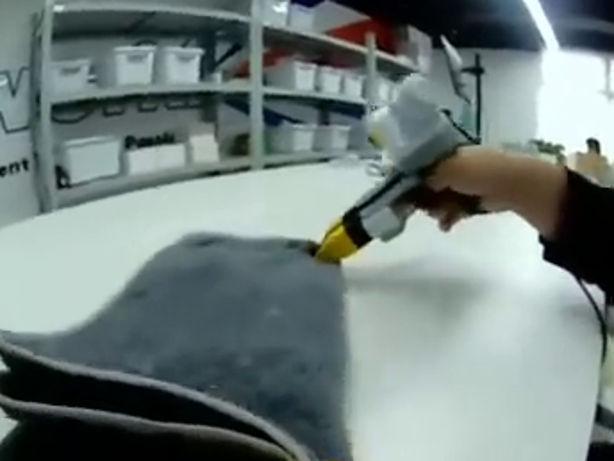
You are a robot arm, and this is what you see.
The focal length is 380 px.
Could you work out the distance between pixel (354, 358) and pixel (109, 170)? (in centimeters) 247 cm
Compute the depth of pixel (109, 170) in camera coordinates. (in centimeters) 227 cm
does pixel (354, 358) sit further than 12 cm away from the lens Yes
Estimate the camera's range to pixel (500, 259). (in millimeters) 457 mm
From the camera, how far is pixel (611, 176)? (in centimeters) 318 cm
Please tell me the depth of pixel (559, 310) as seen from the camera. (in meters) 0.31 m
